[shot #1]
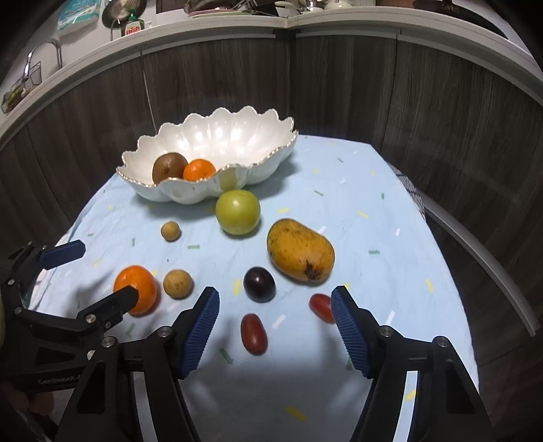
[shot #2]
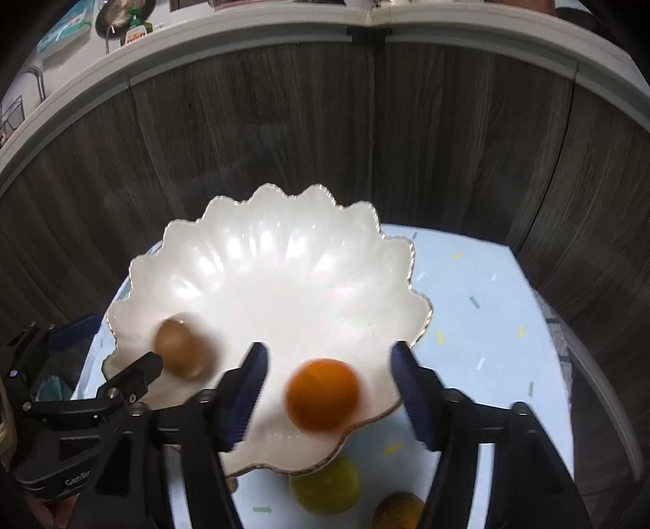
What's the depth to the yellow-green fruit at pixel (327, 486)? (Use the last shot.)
Roughly 11.2 centimetres.
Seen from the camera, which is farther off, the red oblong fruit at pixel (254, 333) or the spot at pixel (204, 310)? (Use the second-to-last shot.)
The more distant is the red oblong fruit at pixel (254, 333).
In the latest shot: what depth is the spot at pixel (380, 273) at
Somewhere near 21.9 centimetres.
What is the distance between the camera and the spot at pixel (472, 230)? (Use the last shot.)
36.9 centimetres, roughly.
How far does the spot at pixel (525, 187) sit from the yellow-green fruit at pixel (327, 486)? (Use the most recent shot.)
Just about 38.8 centimetres.
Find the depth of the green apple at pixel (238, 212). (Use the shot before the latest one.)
Roughly 20.0 centimetres.
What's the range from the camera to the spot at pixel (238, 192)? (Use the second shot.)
43.4 centimetres, roughly.
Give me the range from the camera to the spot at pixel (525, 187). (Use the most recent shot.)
It's roughly 24.4 centimetres from the lens.
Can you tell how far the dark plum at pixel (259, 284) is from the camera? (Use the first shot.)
About 16.1 centimetres from the camera.
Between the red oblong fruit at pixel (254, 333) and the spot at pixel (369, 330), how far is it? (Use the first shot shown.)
The distance is about 9.0 centimetres.
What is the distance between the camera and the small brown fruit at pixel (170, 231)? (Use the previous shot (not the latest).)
It's roughly 21.4 centimetres from the lens.
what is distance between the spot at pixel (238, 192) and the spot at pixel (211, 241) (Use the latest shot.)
They're about 21.0 centimetres apart.
